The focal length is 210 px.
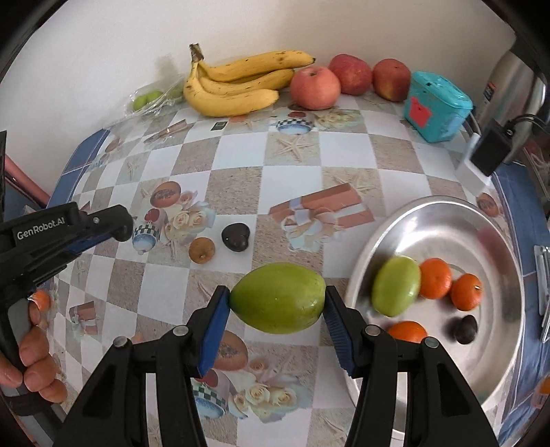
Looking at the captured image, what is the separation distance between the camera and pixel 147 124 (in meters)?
0.34

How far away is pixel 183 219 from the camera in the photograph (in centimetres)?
23.0

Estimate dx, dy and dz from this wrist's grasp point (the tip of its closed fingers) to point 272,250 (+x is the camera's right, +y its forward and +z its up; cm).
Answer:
(-0.3, 7.0, 2.4)

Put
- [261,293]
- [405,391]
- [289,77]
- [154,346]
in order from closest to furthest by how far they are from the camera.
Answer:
1. [154,346]
2. [261,293]
3. [405,391]
4. [289,77]

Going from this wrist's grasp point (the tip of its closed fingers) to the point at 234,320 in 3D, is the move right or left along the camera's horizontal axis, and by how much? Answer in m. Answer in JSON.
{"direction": "left", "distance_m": 0.037}

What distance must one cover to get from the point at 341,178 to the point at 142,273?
9.92 inches

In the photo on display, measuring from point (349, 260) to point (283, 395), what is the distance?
0.14 m

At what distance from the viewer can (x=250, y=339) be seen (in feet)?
0.56

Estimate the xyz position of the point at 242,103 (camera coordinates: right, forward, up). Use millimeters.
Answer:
(-46, 261, 194)

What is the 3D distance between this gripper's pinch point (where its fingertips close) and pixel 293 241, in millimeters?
78

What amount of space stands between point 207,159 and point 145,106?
0.21 m

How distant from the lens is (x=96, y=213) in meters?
0.12

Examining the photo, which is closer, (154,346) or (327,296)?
(154,346)

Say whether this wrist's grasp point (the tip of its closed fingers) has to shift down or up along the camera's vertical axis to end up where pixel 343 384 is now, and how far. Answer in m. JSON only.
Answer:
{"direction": "down", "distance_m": 0.091}

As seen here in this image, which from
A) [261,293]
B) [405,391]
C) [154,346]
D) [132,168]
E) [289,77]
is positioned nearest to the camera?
[154,346]

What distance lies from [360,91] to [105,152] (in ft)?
1.77

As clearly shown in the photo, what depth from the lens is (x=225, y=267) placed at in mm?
200

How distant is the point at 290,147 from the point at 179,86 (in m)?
0.28

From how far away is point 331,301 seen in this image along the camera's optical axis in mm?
97

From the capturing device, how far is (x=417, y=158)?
0.695 feet

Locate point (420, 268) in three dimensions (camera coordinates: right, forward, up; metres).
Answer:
(0.127, 0.150, -0.027)

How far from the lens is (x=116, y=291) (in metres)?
0.21

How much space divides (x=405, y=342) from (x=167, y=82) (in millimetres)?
545

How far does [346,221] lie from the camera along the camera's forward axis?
196 mm

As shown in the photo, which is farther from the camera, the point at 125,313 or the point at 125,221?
the point at 125,313

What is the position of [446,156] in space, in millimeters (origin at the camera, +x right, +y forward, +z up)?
(245, 208, 113)

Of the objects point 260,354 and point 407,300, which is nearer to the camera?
point 407,300
